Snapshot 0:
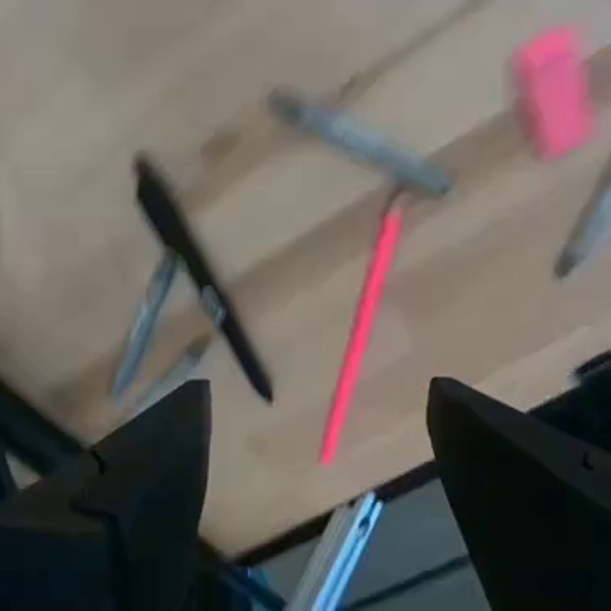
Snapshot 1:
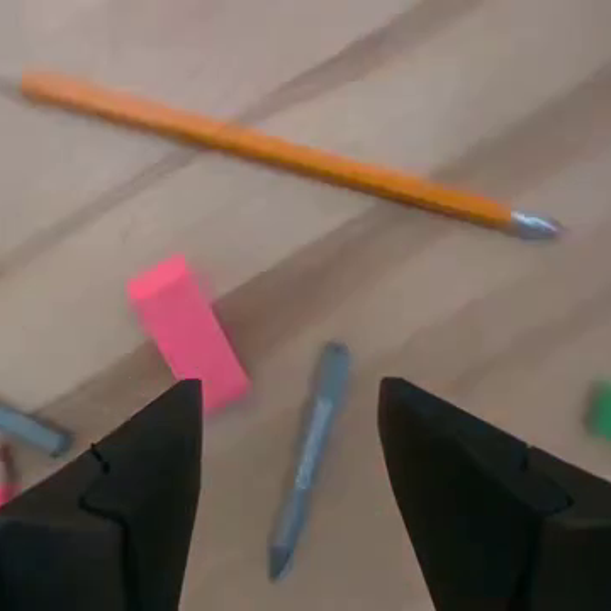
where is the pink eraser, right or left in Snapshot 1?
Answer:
left
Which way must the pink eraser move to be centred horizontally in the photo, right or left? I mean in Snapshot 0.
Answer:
left
